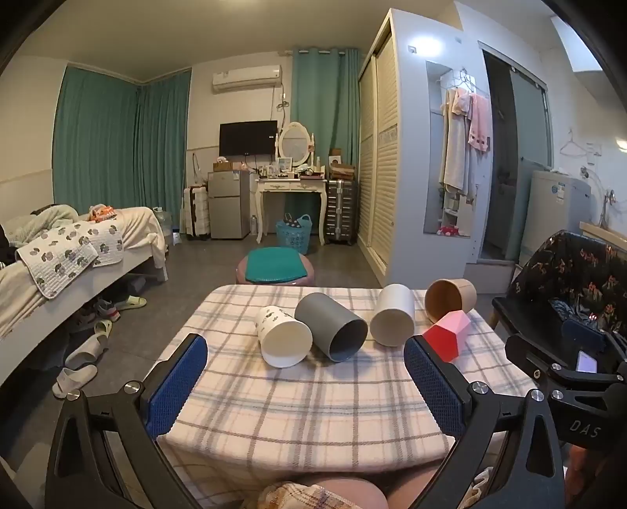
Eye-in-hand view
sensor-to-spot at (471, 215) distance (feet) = 4.3
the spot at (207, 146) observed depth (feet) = 8.7
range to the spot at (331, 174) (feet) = 7.9
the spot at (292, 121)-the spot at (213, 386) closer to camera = spot at (213, 386)
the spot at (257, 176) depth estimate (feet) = 8.9
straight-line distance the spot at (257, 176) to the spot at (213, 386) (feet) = 9.1
